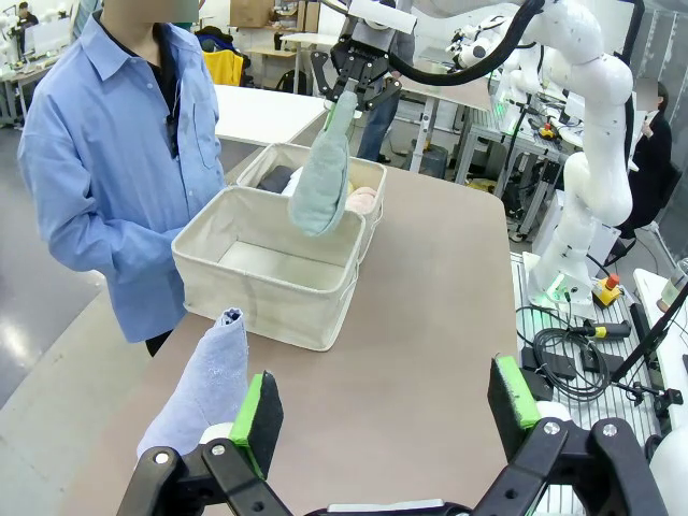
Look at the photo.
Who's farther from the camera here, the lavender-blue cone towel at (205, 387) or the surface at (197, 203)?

The surface at (197, 203).

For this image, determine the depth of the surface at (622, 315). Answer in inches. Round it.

38 in.

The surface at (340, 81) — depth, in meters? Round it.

0.47 m.

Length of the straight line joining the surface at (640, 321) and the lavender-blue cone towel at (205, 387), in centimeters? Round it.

117 cm.

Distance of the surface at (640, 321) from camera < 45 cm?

No.

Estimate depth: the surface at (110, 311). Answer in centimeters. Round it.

169 cm.

